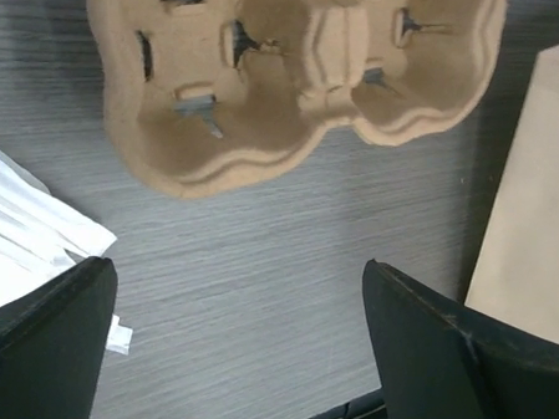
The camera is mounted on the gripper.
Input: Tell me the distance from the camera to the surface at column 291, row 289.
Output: roughly 30.9 centimeters
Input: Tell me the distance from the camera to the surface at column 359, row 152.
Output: roughly 30.0 centimeters
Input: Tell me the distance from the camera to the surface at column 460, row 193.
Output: roughly 37.1 centimeters
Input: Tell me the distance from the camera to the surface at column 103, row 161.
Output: roughly 21.6 centimeters
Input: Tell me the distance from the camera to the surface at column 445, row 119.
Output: roughly 27.2 centimeters
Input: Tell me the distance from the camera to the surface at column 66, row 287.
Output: roughly 11.3 centimeters
